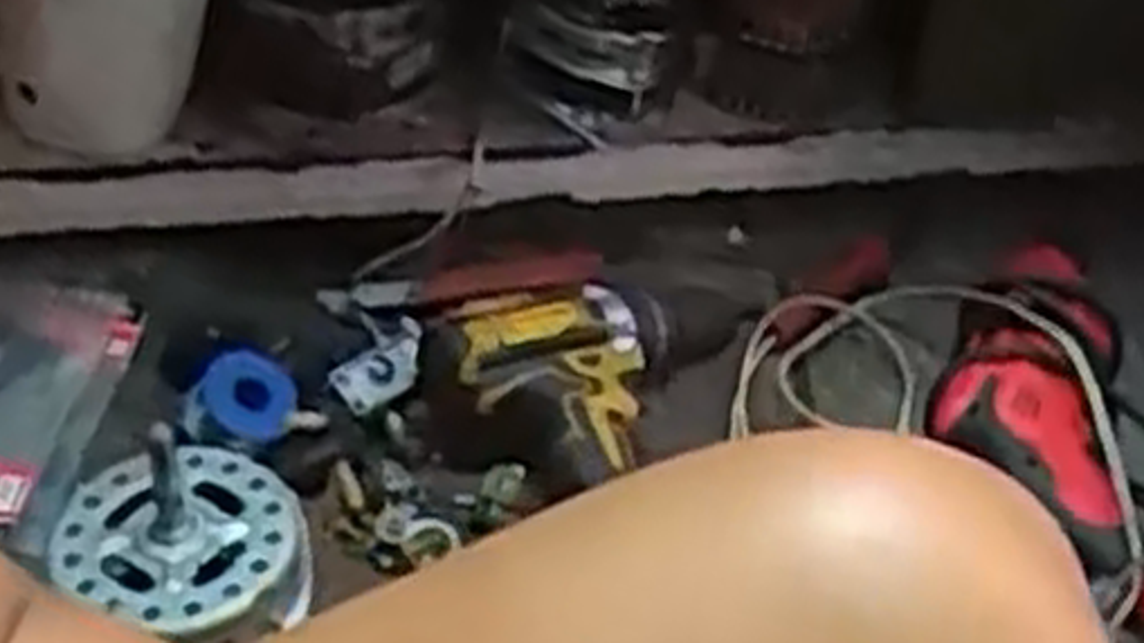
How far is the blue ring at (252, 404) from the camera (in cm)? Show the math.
Opposite edges: (194, 397), (297, 397)
Actual size ≈ 5.6 cm
Size in the image = 297 − 194 = 103 px
Focal length ≈ 1790 px
Distance from the camera = focal length × actual size ÷ size in the image = 1790 × 5.6 ÷ 103 = 97.3 cm
